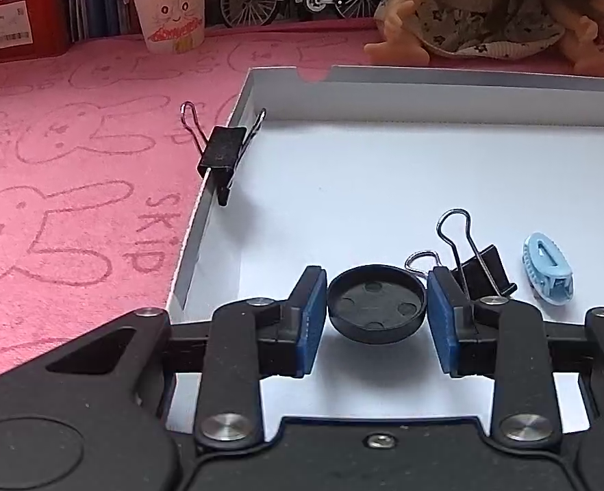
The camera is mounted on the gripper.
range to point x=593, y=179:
244 mm
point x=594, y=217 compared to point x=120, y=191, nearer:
point x=594, y=217
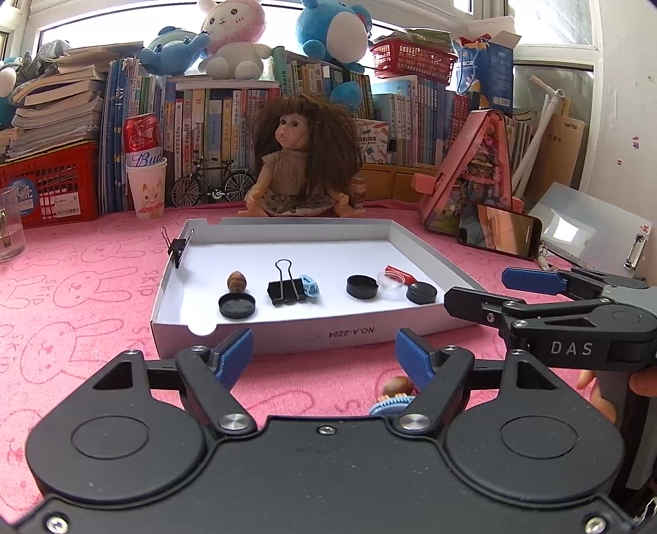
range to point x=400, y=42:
583 mm
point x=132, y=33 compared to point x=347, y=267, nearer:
point x=347, y=267
